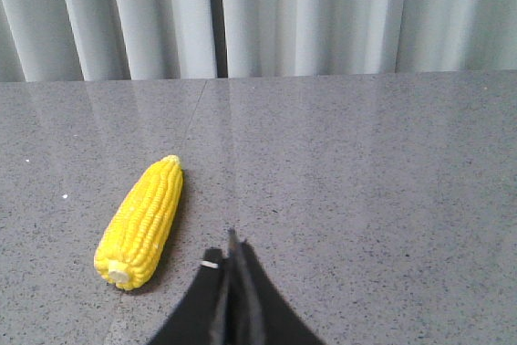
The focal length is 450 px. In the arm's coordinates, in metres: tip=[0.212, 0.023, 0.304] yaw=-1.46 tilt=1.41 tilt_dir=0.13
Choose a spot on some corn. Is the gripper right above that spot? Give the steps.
Corn: pixel (127, 257)
Where the gripper would land: below the image
Offset right in the image ≈ -0.096 m
Offset up in the image ≈ 0.182 m
Image right, in the arm's axes = (cos(yaw), sin(yaw)) = (cos(-1.46), sin(-1.46)) = (0.111, -0.994)
Image up, in the arm's axes = (-sin(yaw), cos(yaw)) = (0.994, 0.111)
Move = offset right * image right + offset up * image up = -0.096 * (0.111, -0.994) + 0.182 * (0.994, 0.111) = (0.170, 0.116) m
Target = tip + move = (0.212, 0.023) + (0.170, 0.116) = (0.382, 0.139) m
Distance to move = sqrt(0.170^2 + 0.116^2) = 0.206 m
Lined up (within 0.02 m)? 0.206 >= 0.02, so no
